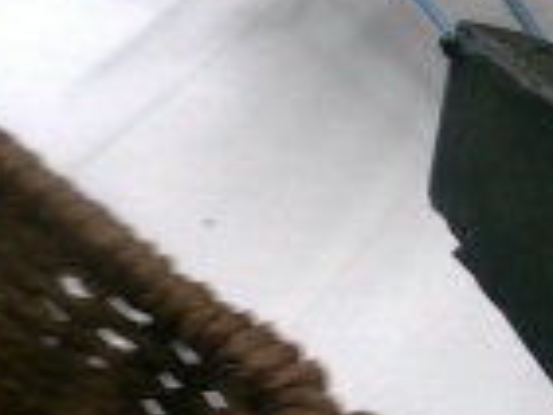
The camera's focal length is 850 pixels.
Input: Estimate how far from the lens the point at column 13, row 221 is. Reply in plain English.
Output: The distance from the camera to the point at column 13, row 221 is 15.0 cm.
Input: Who's closer to the camera, the point at column 13, row 276 or the point at column 119, row 205? Reply in plain English.
Output: Between the point at column 13, row 276 and the point at column 119, row 205, the lens is nearest to the point at column 13, row 276.
Input: Compute the depth of the point at column 409, row 166 in camera coordinates. Reply in plain English.
Output: The point at column 409, row 166 is at a depth of 32.2 cm.
